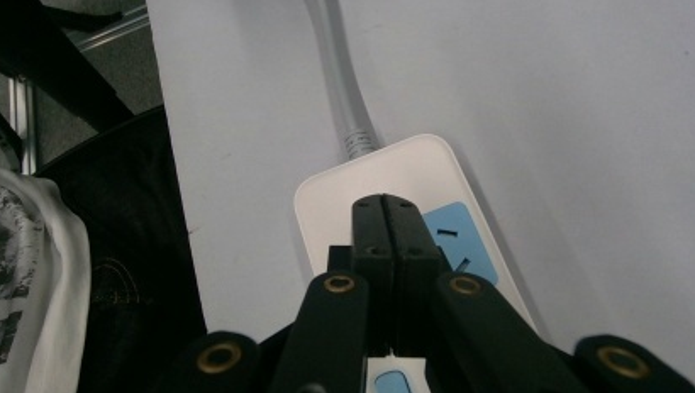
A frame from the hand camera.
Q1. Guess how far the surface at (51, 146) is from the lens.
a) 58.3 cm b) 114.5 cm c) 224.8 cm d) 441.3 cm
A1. b

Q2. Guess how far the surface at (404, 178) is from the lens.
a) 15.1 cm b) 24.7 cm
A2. a

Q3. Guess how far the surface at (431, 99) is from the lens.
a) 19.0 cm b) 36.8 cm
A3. a

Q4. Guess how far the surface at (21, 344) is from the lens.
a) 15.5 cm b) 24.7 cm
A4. b

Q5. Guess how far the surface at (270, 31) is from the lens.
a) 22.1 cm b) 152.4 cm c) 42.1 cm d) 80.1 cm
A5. a

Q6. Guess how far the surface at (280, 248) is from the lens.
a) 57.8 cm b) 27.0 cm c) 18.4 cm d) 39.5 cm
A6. c

